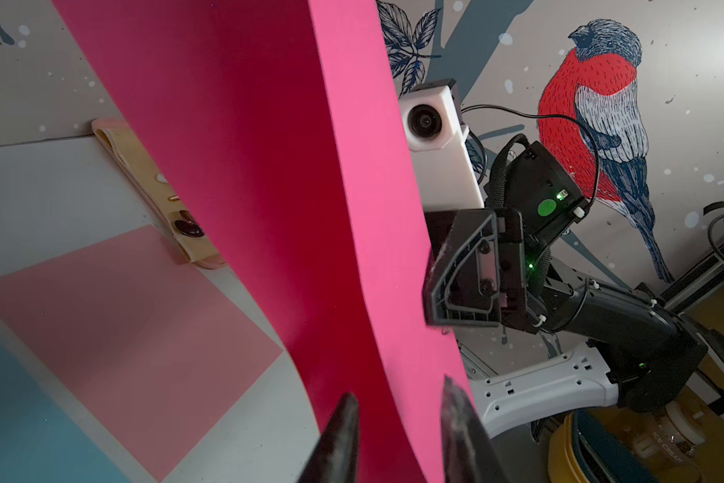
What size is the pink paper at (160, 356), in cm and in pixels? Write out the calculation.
Real span ≈ 29.4 cm
Edges: (60, 256), (220, 416)
Apparent span = √((220 − 60)² + (416 − 256)²) = 226 px
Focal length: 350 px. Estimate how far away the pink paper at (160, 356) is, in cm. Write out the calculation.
Depth = focal length × real span ÷ apparent span = 350 × 29.4 ÷ 226 = 45.5 cm
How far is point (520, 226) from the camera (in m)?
0.221
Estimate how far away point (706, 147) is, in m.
0.577
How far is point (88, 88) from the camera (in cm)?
63.5
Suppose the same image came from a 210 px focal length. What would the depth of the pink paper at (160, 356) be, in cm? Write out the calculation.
Depth = focal length × real span ÷ apparent span = 210 × 29.4 ÷ 226 = 27.3 cm
